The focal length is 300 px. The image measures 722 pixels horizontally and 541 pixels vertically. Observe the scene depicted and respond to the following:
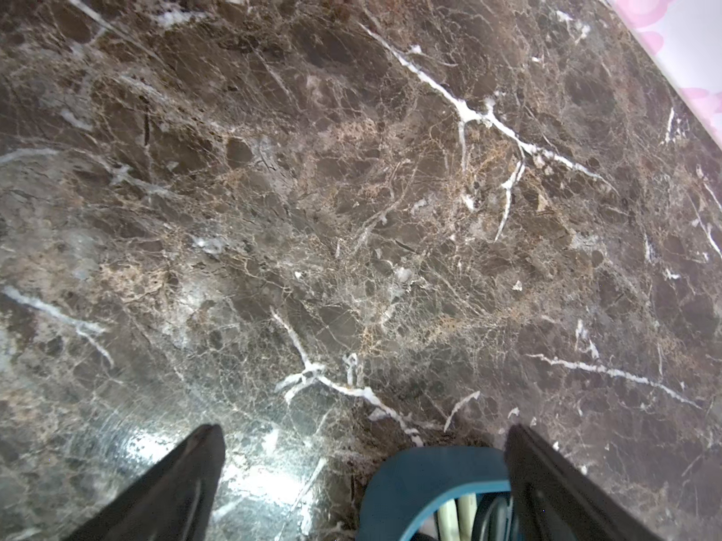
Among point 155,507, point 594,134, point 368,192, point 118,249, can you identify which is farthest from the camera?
point 594,134

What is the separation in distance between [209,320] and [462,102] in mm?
240

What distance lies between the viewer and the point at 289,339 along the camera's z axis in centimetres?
19.9

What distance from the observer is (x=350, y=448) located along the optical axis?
0.696 feet

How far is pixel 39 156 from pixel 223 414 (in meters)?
0.163

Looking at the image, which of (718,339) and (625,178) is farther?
(718,339)

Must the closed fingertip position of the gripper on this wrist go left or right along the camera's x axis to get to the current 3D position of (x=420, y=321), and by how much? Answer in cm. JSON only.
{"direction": "right", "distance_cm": 4.4}

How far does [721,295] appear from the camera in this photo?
14.33 inches

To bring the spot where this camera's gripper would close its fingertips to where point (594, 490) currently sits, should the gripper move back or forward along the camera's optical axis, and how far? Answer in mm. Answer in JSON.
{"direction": "back", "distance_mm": 27}

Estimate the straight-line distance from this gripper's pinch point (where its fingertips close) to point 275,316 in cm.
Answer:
11.7

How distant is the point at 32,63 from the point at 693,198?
22.99 inches

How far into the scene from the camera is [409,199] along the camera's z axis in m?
0.228

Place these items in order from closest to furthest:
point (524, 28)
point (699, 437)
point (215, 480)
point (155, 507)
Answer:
point (155, 507)
point (215, 480)
point (524, 28)
point (699, 437)

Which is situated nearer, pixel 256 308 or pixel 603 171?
pixel 256 308

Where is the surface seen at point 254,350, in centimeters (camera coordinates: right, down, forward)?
(-6.7, 4.7, 19.2)

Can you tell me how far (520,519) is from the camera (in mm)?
90

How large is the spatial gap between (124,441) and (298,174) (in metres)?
0.177

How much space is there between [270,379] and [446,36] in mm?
273

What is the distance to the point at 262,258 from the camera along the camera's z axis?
0.194 meters

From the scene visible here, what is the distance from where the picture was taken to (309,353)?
8.00 inches

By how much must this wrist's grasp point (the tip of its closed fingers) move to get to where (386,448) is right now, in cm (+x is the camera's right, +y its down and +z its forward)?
(1.8, 7.1, 12.6)

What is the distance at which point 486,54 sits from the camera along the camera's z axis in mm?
251

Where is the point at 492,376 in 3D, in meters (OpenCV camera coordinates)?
(0.110, 0.083, 0.253)

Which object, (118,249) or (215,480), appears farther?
(118,249)

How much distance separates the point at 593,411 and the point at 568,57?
317mm

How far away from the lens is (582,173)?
288 millimetres

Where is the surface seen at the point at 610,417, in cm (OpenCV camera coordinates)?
(24.8, 13.7, 29.9)
